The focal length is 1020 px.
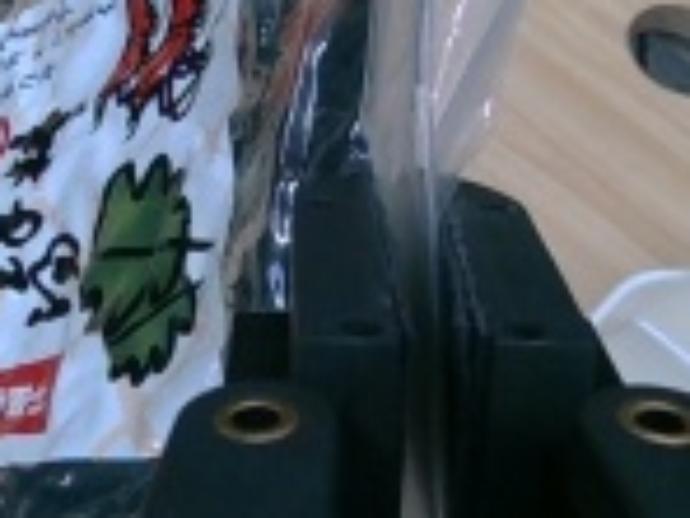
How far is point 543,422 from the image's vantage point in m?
0.078

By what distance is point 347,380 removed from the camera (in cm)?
7.9

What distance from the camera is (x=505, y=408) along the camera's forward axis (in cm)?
7.8

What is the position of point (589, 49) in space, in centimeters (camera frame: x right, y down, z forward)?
(10.2, -8.8, 42.3)

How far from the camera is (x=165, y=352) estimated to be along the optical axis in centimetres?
13.2

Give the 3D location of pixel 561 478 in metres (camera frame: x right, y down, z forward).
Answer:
(0.016, 0.017, 0.078)

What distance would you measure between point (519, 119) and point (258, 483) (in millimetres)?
351

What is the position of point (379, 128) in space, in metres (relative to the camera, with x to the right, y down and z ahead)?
(0.004, -0.015, 0.114)

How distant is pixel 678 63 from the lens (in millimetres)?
428

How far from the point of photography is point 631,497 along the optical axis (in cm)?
6.5

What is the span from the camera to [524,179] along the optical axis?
0.389m

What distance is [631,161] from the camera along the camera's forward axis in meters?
0.400

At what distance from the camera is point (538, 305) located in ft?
0.270
